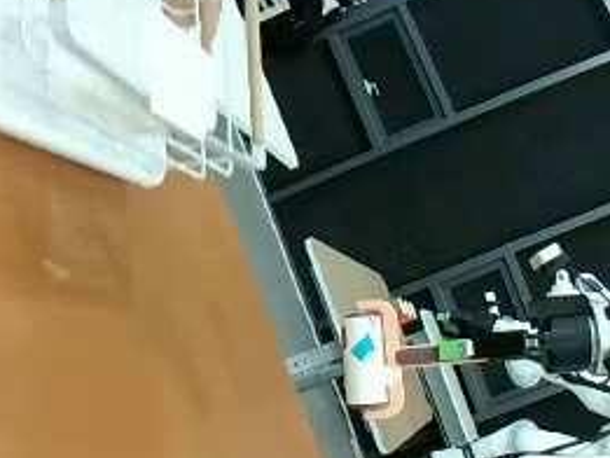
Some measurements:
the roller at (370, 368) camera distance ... 0.933m
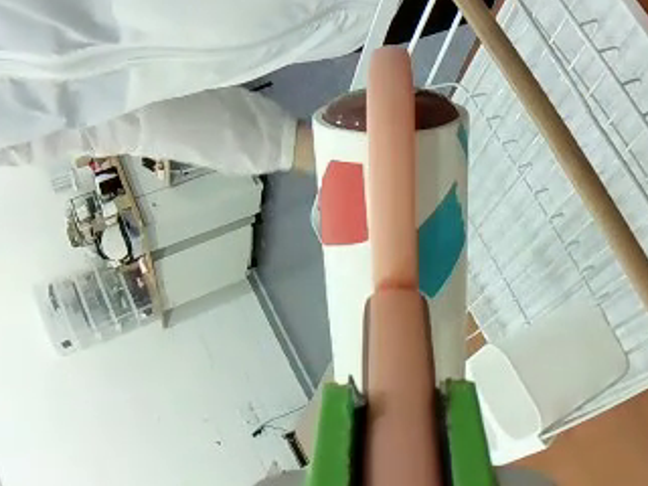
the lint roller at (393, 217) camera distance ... 0.167m
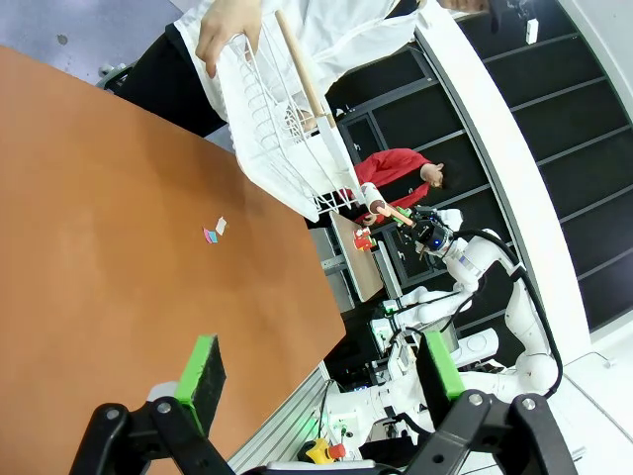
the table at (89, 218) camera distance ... 0.371m
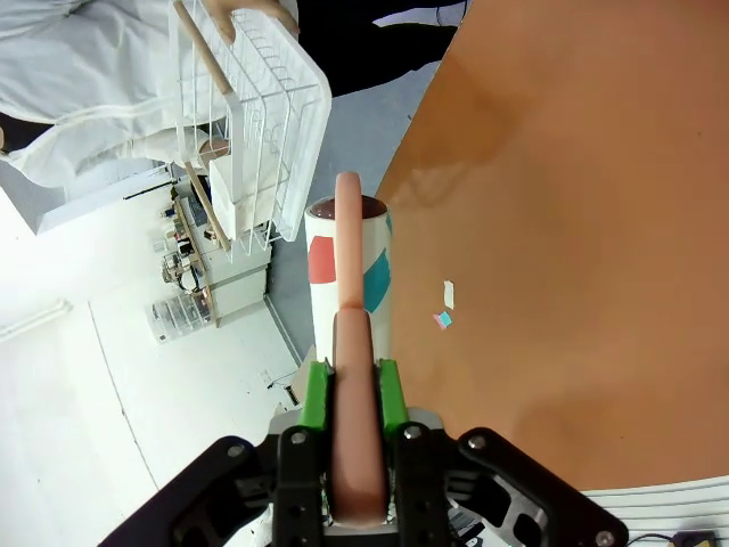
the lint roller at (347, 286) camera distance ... 0.191m
